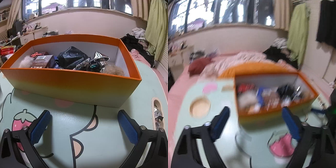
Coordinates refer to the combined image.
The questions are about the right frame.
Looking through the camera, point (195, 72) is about 754 mm away.
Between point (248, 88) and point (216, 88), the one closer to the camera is point (248, 88).
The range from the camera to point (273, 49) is 1285 mm.
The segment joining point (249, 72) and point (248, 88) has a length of 53 mm.
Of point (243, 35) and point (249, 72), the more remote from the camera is point (243, 35).
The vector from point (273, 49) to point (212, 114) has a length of 1377 mm.
